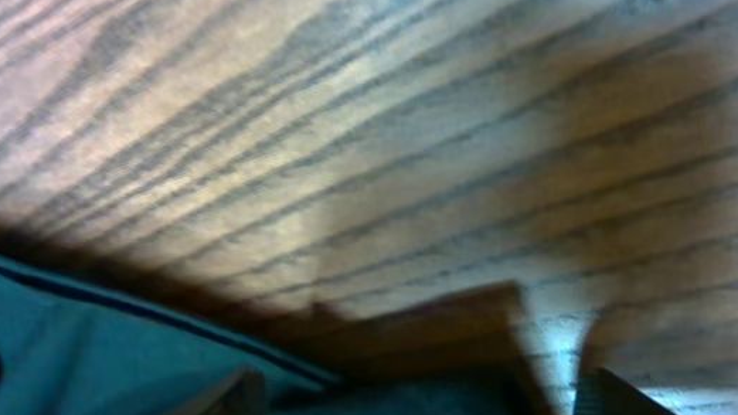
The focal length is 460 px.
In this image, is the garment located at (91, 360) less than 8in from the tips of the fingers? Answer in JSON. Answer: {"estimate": true}
